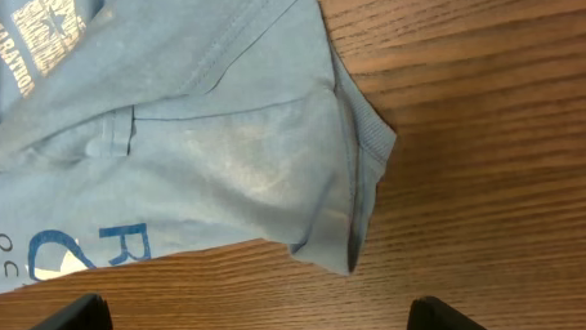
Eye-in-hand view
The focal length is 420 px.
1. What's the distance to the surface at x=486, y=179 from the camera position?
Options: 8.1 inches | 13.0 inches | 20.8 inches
8.1 inches
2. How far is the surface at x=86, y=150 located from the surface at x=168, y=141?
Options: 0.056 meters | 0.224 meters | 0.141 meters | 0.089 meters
0.056 meters
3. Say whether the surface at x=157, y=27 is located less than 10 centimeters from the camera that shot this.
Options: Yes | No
No
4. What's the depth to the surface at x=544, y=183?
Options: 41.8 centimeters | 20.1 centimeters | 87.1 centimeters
20.1 centimeters
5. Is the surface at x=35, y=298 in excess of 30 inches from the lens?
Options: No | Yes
No
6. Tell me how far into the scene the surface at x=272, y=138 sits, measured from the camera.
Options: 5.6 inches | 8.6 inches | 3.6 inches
8.6 inches
